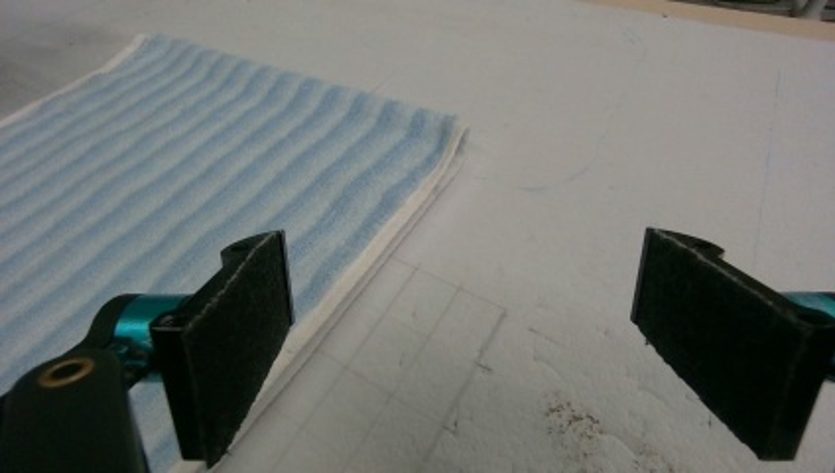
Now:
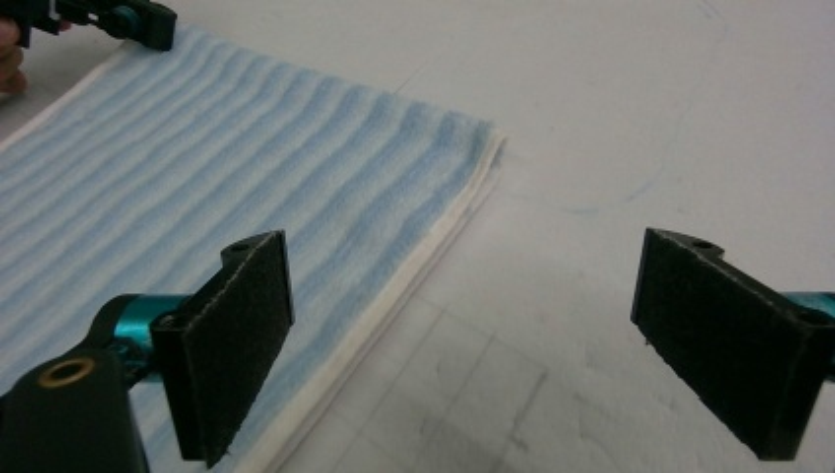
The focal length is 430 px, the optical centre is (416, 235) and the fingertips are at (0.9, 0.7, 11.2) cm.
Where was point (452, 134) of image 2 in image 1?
[422, 127]
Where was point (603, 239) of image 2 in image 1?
[550, 210]
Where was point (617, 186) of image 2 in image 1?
[561, 169]
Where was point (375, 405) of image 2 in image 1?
[359, 343]
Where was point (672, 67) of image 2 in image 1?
[604, 79]
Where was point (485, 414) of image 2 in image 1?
[455, 346]
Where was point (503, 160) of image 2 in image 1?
[466, 149]
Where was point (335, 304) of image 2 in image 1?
[323, 261]
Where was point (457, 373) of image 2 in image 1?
[430, 316]
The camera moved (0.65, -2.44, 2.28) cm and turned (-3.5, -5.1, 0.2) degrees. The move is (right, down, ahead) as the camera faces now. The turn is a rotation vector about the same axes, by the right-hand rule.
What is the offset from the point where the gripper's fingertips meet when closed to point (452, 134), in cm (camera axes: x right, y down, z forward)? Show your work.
In image 1: (422, 127)
Lens distortion: small
With the camera's turn undone = (422, 127) rotated by (3.5, 5.1, -0.2) degrees = (460, 98)
Parallax in y = 98 - 134 = -36 px
Pixels from centre = 98 - 235 = -137 px
Depth = (focal length * move down - pixels from centre * move ahead) / parallax = (430 * (-2.44) - (-137) * 2.28) / (-36) = (-1049.2 - (-312.36)) / (-36) = -736.84 / (-36) = 20.5 cm
Right of the camera = (x - centre x) * depth / focal length = (452 - 416) * 20.5 / 430 = 1.7 cm
Down from the camera = (y - centre y) * depth / focal length = (134 - 235) * 20.5 / 430 = -4.8 cm
Offset = (right, down, depth) - fingertips = (1.7, -4.8, 20.5) - (0.9, 0.7, 11.2) = (0.8, -5.5, 9.3) cm
Between the fingers? no
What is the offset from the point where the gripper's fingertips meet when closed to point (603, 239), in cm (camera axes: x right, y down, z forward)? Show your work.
In image 1: (550, 210)
Lens distortion: small
With the camera's turn undone = (550, 210) rotated by (3.5, 5.1, -0.2) degrees = (594, 182)
Parallax in y = 182 - 239 = -57 px
Pixels from centre = 182 - 235 = -53 px
Depth = (focal length * move down - pixels from centre * move ahead) / parallax = (430 * (-2.44) - (-53) * 2.28) / (-57) = (-1049.2 - (-120.84)) / (-57) = -928.36 / (-57) = 16.3 cm
Right of the camera = (x - centre x) * depth / focal length = (603 - 416) * 16.3 / 430 = 7.1 cm
Down from the camera = (y - centre y) * depth / focal length = (239 - 235) * 16.3 / 430 = 0.2 cm
Offset = (right, down, depth) - fingertips = (7.1, 0.2, 16.3) - (0.9, 0.7, 11.2) = (6.2, -0.5, 5.1) cm
Between the fingers? no
